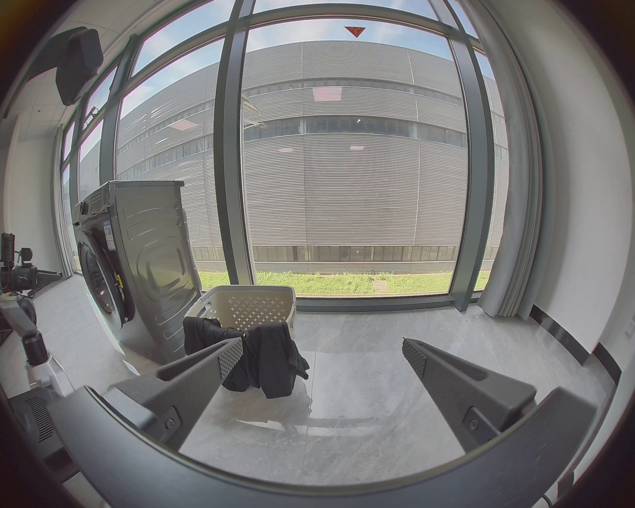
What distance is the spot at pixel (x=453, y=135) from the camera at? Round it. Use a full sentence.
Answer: The camera sees the spot at pixel (x=453, y=135) at a depth of 72 centimetres.
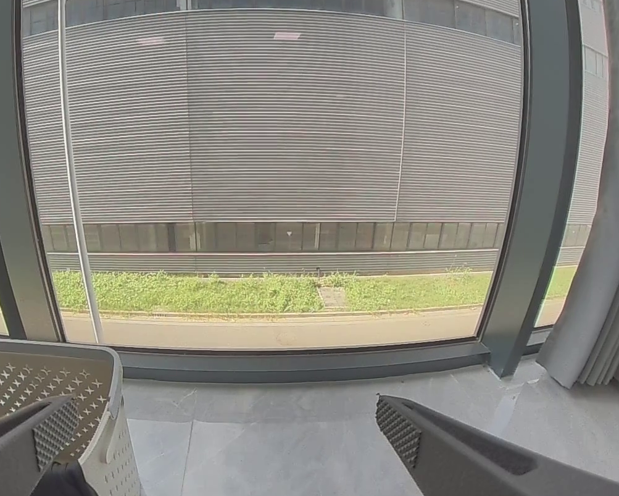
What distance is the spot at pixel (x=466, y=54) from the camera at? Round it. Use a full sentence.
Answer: The camera sees the spot at pixel (x=466, y=54) at a depth of 55 centimetres.
